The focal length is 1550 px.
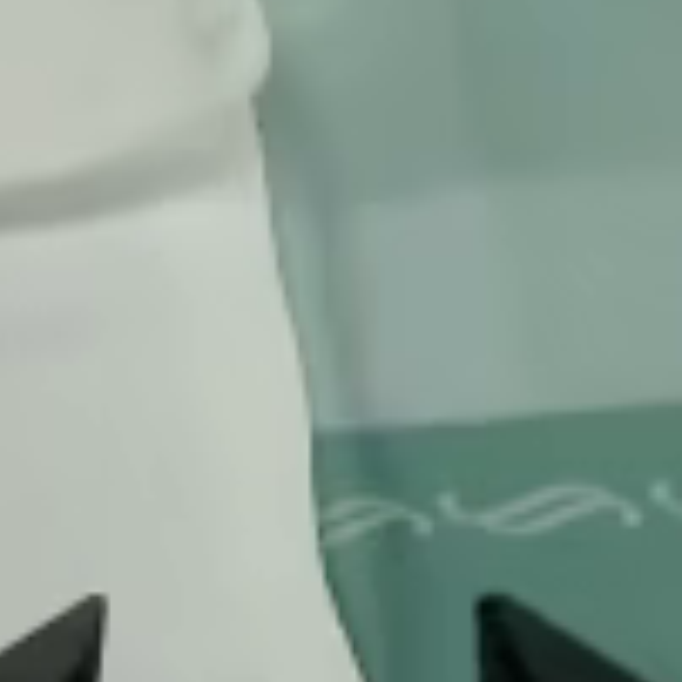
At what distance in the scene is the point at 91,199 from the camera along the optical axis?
270 mm

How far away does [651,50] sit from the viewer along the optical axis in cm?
23.3

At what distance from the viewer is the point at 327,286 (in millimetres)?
267

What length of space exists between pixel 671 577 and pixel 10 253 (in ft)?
0.43

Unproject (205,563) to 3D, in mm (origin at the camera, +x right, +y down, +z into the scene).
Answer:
(-26, 43, 300)

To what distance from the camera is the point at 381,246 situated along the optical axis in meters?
0.26

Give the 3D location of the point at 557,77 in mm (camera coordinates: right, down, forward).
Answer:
(33, -41, 239)

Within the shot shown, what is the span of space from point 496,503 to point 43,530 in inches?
3.65

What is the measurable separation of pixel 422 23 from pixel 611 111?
32mm

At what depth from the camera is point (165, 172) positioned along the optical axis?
0.867 feet

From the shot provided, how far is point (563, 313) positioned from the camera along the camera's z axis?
0.840ft

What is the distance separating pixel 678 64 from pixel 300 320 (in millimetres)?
77

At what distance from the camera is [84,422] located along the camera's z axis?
0.29 m

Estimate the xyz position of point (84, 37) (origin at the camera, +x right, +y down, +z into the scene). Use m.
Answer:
(-0.043, -0.051, 0.256)

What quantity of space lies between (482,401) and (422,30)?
0.07 m

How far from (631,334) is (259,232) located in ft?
0.21

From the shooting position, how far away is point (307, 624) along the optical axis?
30.0 cm

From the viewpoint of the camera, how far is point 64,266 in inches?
10.91
